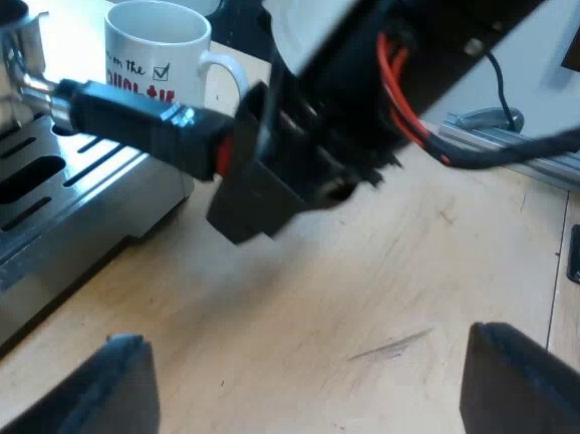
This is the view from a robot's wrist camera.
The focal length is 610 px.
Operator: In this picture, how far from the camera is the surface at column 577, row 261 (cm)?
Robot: Roughly 49.5 centimeters.
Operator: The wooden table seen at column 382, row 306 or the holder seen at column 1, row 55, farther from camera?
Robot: The wooden table, by depth.
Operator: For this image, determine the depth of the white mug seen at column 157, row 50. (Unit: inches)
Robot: 18.0 inches, roughly.
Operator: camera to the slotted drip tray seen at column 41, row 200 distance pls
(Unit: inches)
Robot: Roughly 14.0 inches from the viewpoint.
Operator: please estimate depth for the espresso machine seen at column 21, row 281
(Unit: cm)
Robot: Somewhere near 31.5 centimeters.
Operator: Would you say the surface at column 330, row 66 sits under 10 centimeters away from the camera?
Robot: No.
